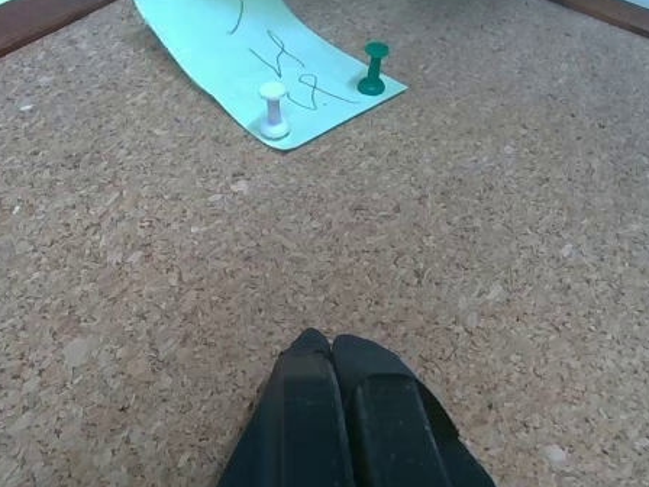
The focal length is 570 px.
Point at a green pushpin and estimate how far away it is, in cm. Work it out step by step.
Location: (374, 67)
Edges: (370, 95), (376, 42)
Size in the image = sqrt((376 - 370)^2 + (95 - 42)^2) = 53 px
Actual size ≈ 1.4 cm
Depth = focal length * actual size / size in the image = 570 * 1.4 / 53 = 15.1 cm
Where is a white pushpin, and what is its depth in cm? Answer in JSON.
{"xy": [274, 106], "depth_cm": 13.9}
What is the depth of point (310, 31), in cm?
17.6
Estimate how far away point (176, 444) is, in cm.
9.5
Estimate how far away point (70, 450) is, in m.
0.092
